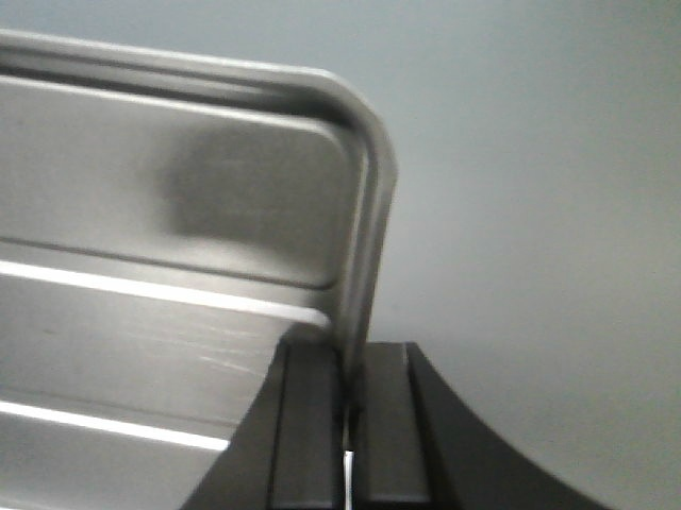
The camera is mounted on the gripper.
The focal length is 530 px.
Input: How far would I have to move to get from the surface at (140, 434) to the surface at (369, 360) in a straight line?
Output: Around 2.9 inches
Input: Taking 10 inches as the threshold, is the surface at (72, 268) beyond it from the camera? True or false?
Output: False
Input: Which is at a greater distance from the camera, the surface at (100, 404) or the surface at (378, 139)?
Output: The surface at (100, 404)
Input: is the surface at (369, 360) nearer to camera compared to the surface at (22, 284)
True or false?
Output: True
